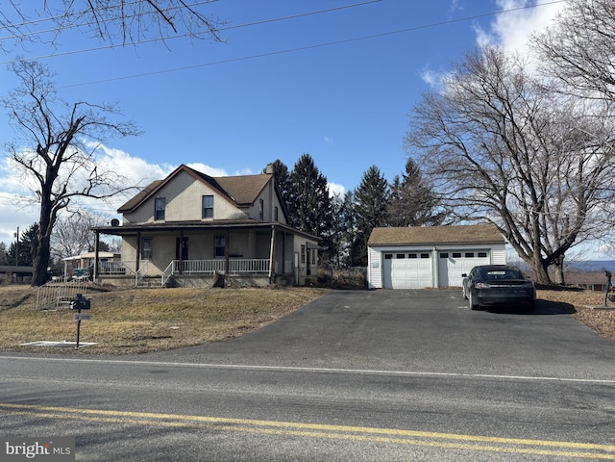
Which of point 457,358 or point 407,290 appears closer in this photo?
point 457,358

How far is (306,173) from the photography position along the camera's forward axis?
5472cm

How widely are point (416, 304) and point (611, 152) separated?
8.47 metres

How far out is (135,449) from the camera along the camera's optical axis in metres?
4.26

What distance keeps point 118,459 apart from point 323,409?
94.9 inches

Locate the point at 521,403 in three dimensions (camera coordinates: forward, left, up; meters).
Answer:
(5.72, -2.69, -2.17)

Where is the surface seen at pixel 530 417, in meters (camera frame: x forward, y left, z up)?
(5.15, -2.53, -2.11)

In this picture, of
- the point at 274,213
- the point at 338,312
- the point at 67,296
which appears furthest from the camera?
the point at 274,213

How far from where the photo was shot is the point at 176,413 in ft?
17.7

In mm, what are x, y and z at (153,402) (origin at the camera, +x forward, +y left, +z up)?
(5887, 1996, -2220)

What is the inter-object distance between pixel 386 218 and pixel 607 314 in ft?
124

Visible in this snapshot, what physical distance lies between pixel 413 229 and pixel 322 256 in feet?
83.8

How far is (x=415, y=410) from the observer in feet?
17.9

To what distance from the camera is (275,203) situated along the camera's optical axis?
1367 inches

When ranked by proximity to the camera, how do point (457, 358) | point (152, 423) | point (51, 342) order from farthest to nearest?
1. point (51, 342)
2. point (457, 358)
3. point (152, 423)

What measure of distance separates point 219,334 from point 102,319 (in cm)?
818

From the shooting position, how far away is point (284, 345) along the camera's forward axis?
11.1m

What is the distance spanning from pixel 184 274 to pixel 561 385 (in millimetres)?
22773

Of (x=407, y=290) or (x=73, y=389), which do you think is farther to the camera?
(x=407, y=290)

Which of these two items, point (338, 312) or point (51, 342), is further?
point (338, 312)

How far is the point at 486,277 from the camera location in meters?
15.8

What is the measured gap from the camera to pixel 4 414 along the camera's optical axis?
542cm

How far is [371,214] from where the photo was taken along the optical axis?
5378cm
